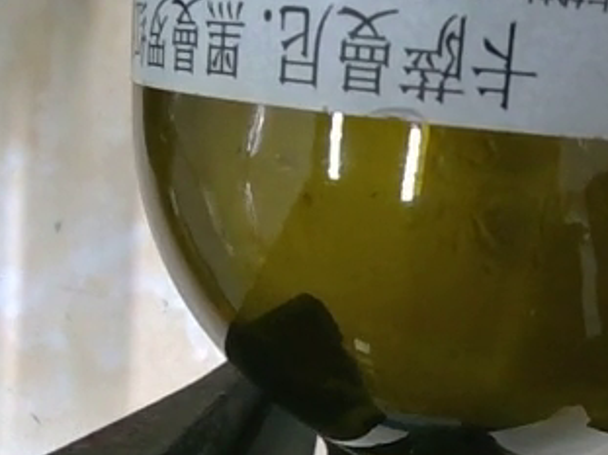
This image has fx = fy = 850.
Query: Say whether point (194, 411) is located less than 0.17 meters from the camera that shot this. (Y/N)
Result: Y
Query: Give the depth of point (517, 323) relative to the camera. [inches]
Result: 2.8 inches
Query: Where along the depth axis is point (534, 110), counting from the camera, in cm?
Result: 6.6 centimeters
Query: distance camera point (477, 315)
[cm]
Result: 7.2 centimeters
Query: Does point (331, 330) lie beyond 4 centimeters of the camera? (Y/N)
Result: Y
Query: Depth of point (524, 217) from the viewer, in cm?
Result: 6.9 centimeters
